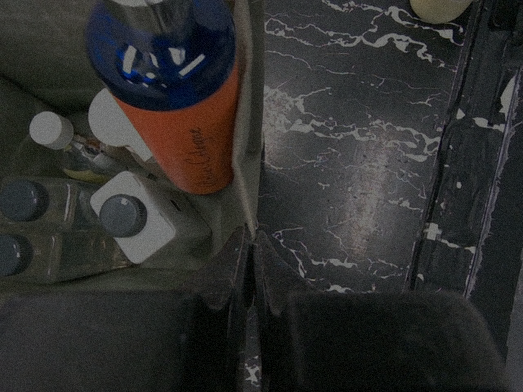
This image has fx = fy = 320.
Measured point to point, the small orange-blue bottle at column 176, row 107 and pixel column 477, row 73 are 46.8cm apart.
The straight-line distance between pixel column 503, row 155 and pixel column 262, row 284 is 46.0cm.
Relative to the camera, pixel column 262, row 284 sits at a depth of 8.6cm.
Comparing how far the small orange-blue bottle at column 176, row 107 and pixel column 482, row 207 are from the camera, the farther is pixel column 482, row 207.
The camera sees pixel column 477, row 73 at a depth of 42.4cm.
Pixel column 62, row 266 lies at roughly 28.6cm from the camera.
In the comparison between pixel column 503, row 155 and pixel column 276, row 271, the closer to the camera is pixel column 276, row 271.
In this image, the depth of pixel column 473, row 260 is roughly 40.0cm.
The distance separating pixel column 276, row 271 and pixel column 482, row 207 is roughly 42.1cm.
